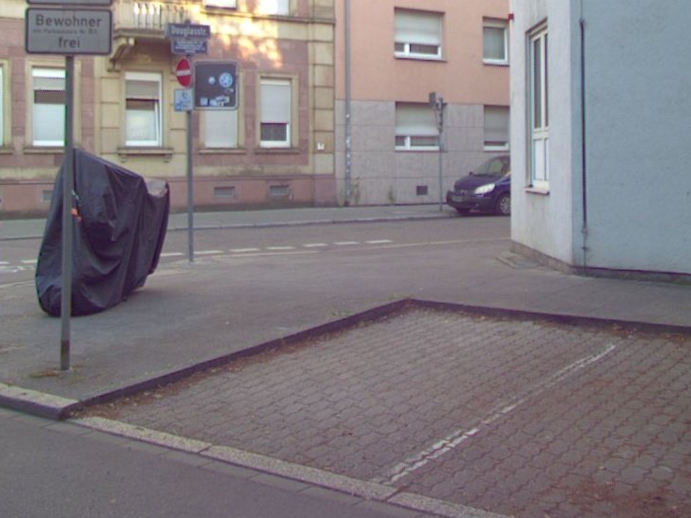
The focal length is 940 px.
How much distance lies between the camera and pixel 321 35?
25.6 meters

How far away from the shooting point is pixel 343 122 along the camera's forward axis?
86.5 feet

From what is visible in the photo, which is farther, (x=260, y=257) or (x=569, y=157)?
(x=260, y=257)

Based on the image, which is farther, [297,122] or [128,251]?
[297,122]

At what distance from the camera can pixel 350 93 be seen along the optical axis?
2637 centimetres

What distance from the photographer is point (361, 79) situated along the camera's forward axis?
26.6 m

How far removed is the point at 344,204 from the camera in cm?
2660

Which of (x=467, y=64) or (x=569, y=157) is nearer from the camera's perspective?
(x=569, y=157)

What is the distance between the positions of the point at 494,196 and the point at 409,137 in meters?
4.28

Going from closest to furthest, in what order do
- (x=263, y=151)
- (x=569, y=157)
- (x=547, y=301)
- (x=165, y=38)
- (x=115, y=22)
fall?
(x=115, y=22)
(x=547, y=301)
(x=569, y=157)
(x=165, y=38)
(x=263, y=151)

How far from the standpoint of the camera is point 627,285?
32.6 feet

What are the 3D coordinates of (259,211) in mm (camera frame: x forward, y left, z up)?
(24968, 2299, 1227)

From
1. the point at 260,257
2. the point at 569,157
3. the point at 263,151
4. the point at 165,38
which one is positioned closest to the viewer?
the point at 569,157

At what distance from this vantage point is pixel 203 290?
33.9 ft

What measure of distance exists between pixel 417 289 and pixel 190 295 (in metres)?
2.39

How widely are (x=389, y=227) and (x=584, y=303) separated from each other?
13.0m

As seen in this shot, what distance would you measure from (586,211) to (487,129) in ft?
64.8

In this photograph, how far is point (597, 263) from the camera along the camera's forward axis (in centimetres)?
1040

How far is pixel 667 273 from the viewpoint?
10037 mm

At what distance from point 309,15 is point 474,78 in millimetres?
6202

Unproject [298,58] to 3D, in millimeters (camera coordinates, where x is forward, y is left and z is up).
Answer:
(25455, 1281, 5367)

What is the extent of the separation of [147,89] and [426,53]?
31.6 ft

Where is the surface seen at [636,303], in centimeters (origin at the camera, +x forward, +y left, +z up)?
(881, -265, -38)
